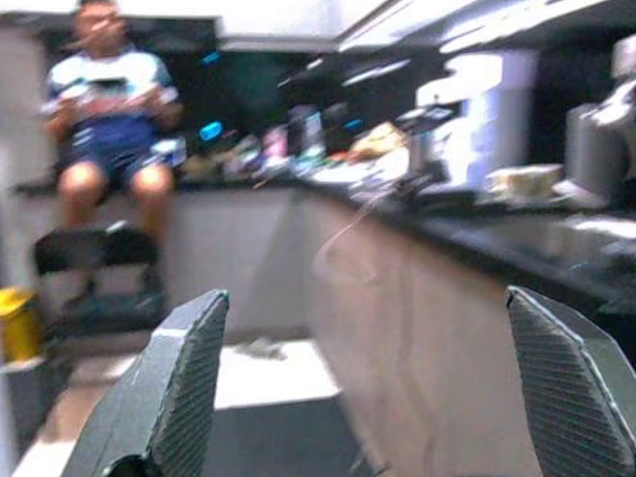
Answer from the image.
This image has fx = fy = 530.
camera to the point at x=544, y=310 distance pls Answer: 3.9 in
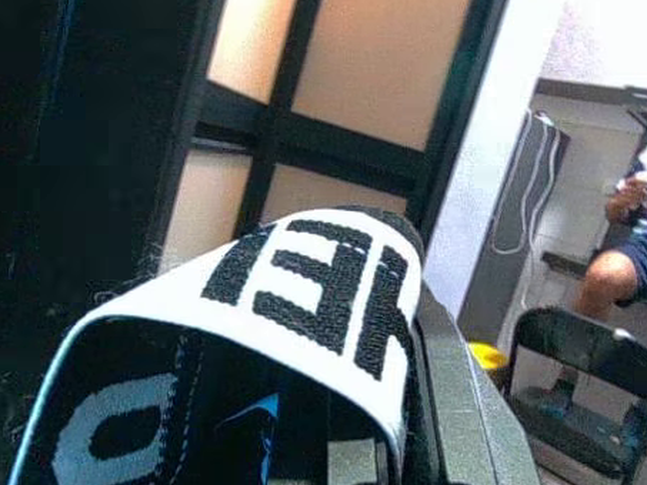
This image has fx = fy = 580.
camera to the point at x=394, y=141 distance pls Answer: 39.9 in
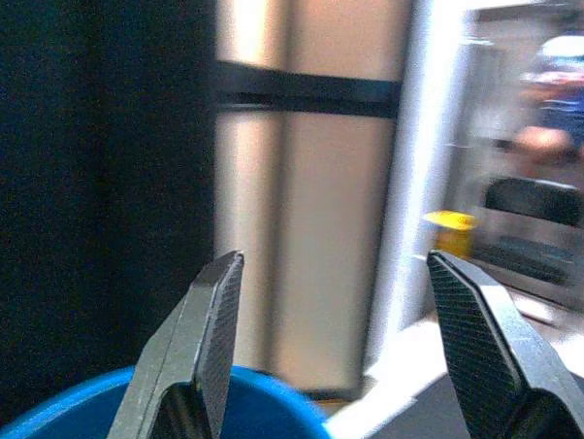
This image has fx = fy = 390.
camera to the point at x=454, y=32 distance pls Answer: 41.0 in
